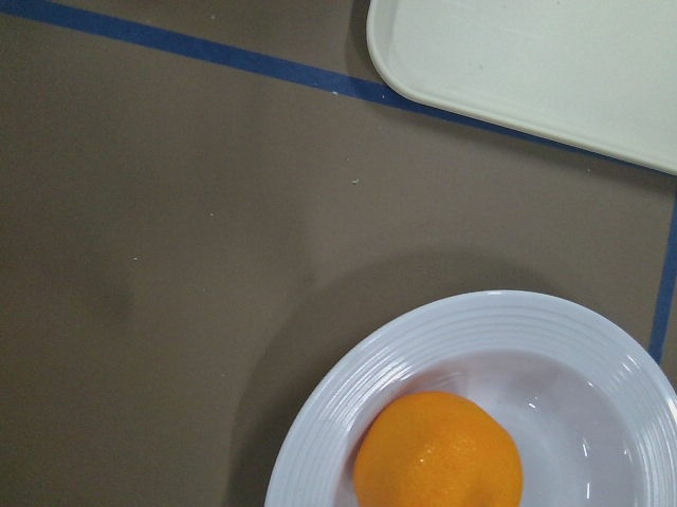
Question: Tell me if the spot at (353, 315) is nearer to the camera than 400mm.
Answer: yep

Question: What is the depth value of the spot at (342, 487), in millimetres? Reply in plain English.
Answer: Relative to the camera, the spot at (342, 487) sits at a depth of 225mm.

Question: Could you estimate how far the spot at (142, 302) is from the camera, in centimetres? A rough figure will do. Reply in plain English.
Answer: The camera is separated from the spot at (142, 302) by 23cm.

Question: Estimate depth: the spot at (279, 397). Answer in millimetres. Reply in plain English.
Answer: From the lens, the spot at (279, 397) is about 246mm away.

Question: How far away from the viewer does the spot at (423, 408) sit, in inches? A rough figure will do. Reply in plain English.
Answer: The camera sees the spot at (423, 408) at a depth of 9in.

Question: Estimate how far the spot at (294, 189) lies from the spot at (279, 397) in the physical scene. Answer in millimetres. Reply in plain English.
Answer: The real-world distance between the spot at (279, 397) and the spot at (294, 189) is approximately 105mm.

